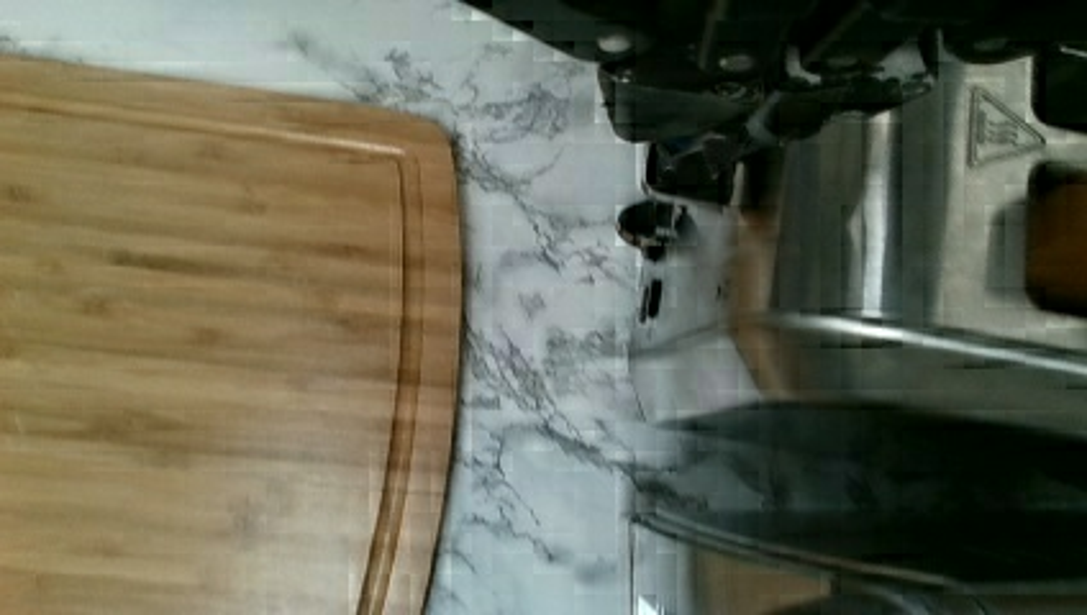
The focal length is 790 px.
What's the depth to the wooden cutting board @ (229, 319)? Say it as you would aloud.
thirty-four centimetres
